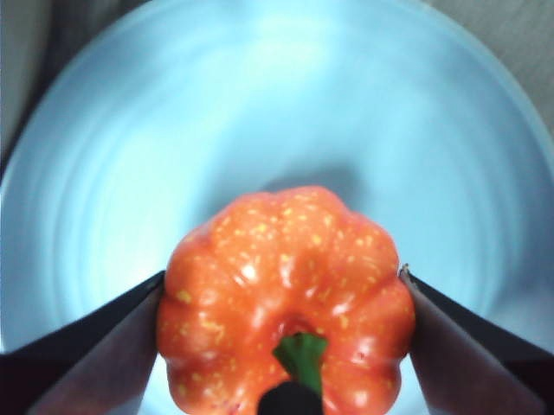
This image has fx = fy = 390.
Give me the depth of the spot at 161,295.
around 106 millimeters

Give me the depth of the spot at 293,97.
around 153 millimeters

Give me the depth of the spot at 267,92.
around 152 millimeters

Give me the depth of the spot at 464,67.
around 139 millimeters

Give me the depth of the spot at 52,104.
around 131 millimeters

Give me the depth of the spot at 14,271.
around 146 millimeters

